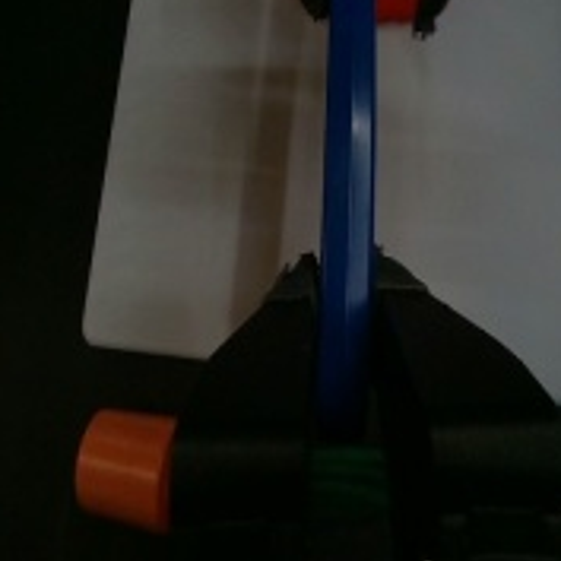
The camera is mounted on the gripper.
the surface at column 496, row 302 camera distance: 21.5 cm
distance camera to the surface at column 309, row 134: 24.1 cm
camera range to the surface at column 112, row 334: 23.9 cm
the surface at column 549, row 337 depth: 21.0 cm
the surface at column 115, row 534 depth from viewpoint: 22.8 cm
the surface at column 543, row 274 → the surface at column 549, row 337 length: 2.1 cm
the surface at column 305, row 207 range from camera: 23.5 cm
